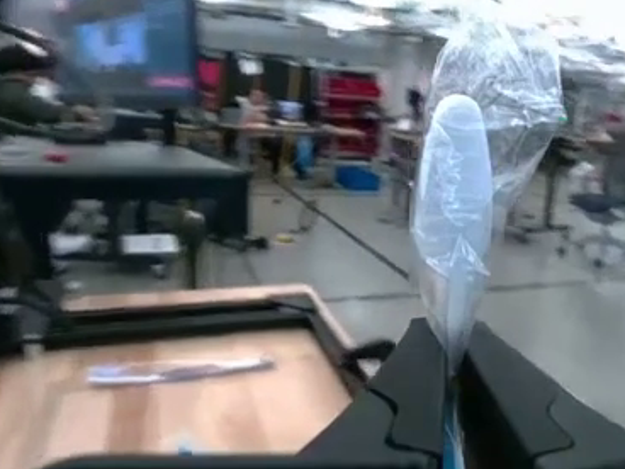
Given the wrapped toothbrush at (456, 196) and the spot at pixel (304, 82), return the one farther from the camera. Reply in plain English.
My answer is the spot at pixel (304, 82).
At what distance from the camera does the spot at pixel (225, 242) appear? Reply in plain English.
I'd estimate 13.0 feet.
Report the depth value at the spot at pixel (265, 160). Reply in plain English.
20.4 feet, roughly.
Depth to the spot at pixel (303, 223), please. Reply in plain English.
16.4 feet.
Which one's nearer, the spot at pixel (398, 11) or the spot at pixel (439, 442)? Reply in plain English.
The spot at pixel (439, 442) is closer.
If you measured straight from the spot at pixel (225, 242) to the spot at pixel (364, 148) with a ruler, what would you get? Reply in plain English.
Best guess: 9.1 feet.
